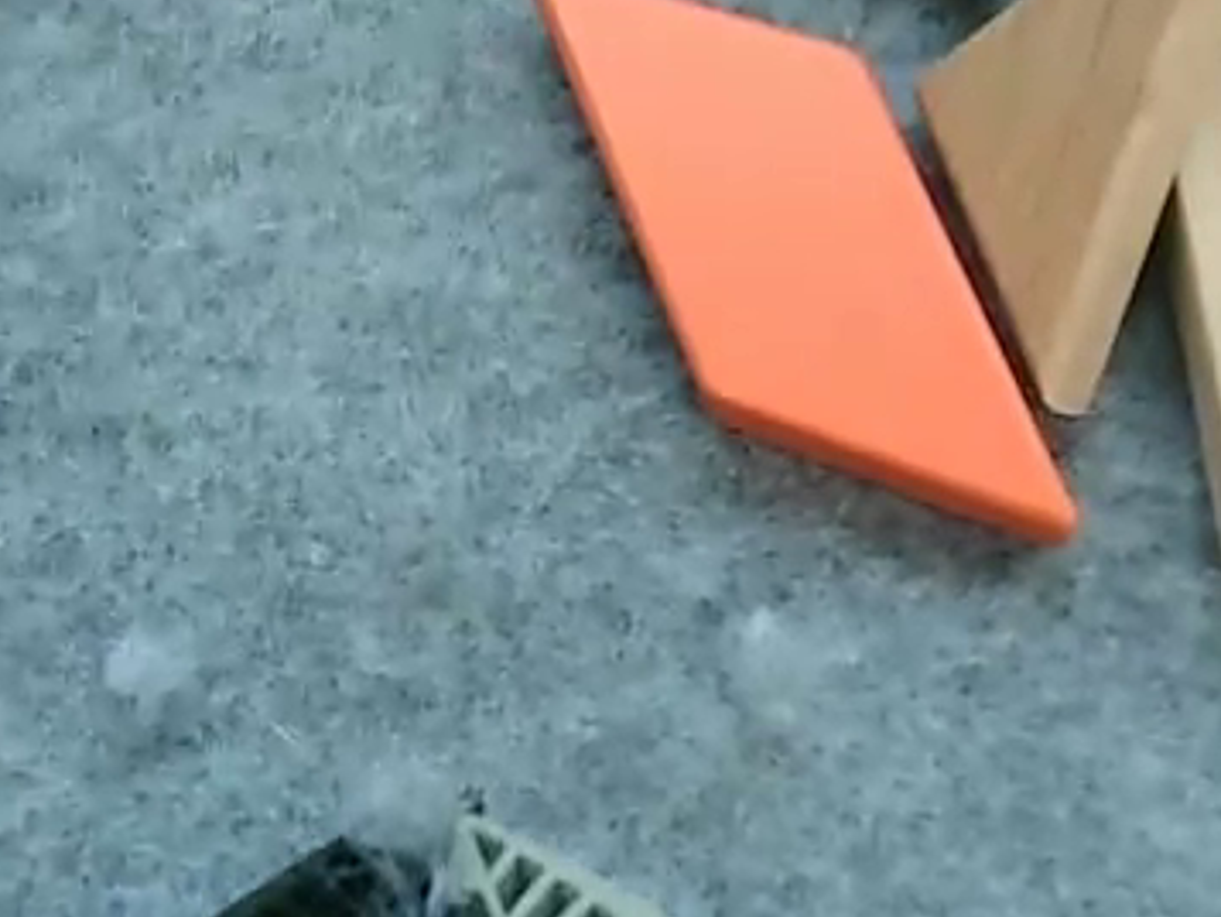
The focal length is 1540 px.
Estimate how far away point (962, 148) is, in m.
0.14
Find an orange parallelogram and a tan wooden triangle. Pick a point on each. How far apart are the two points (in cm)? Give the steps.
Orange parallelogram: at (795, 220), depth ≈ 14.3 cm
Tan wooden triangle: at (1103, 104), depth ≈ 13.4 cm
Offset in the image plane ≈ 2.6 cm
Depth offset = 14.3 - 13.4 = 0.9 cm
Distance = sqrt(offset in the image plane^2 + depth offset^2) = sqrt(2.6^2 + 0.9^2) = 2.8 cm
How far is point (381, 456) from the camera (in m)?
0.16
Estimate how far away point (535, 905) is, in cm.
11.7
